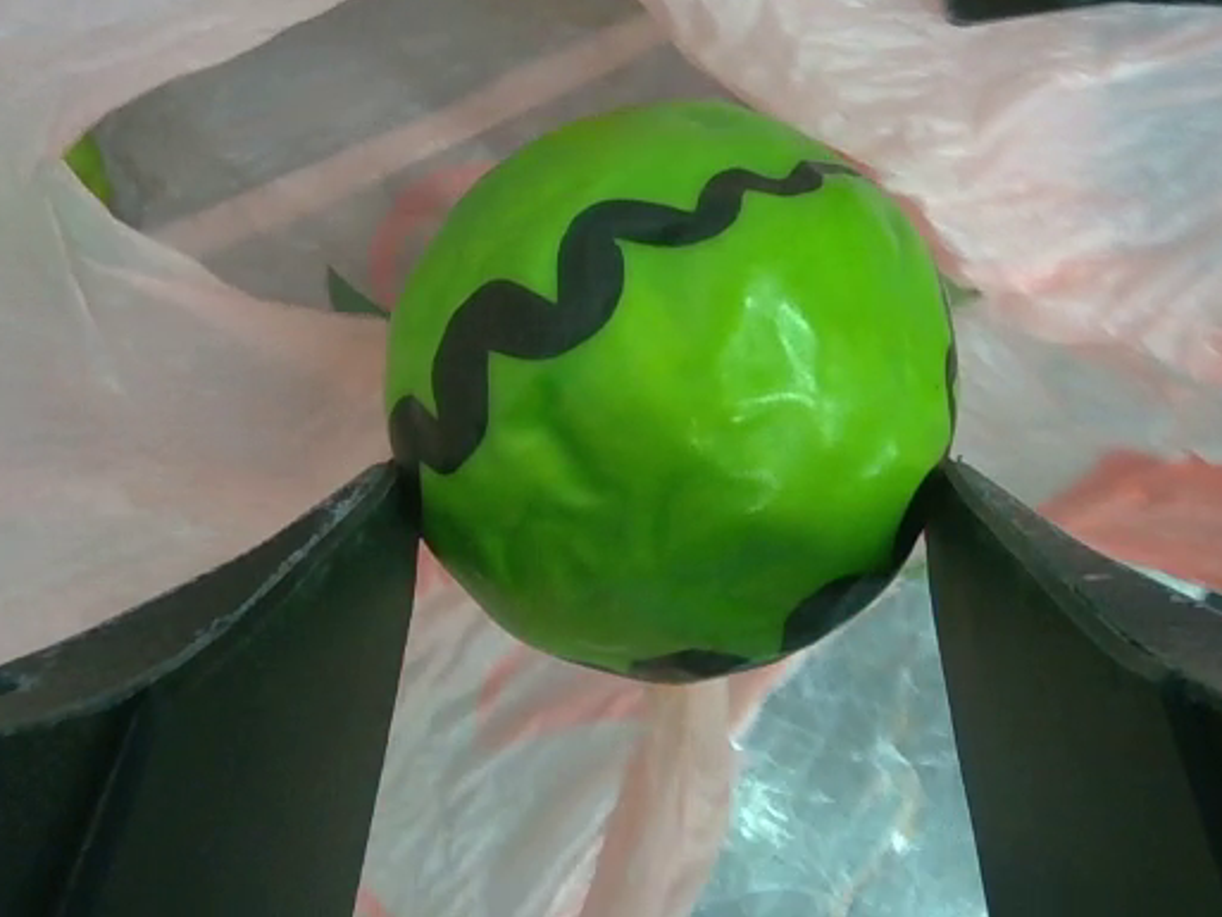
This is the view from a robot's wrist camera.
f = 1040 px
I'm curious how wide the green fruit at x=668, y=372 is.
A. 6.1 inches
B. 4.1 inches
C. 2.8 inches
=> C.
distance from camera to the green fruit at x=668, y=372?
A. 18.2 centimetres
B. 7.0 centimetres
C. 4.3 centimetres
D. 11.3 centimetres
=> D.
